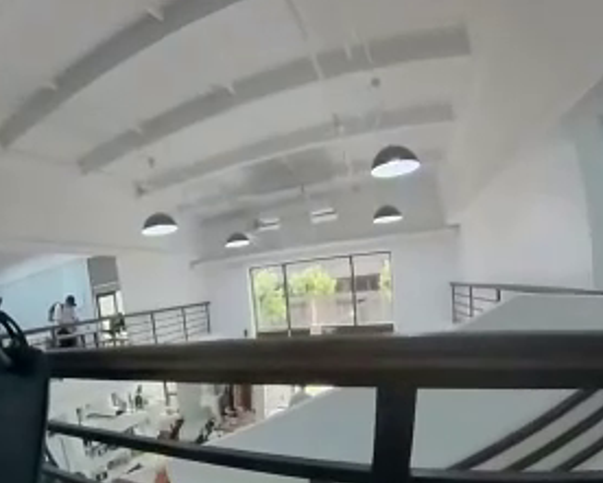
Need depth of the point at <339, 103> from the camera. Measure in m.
4.71m

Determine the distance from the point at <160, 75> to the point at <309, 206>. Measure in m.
3.77m

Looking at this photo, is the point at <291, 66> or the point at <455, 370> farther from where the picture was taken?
The point at <291, 66>

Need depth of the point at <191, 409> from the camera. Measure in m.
7.04m

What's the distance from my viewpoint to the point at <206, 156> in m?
5.40m

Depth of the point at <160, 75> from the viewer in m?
3.47m

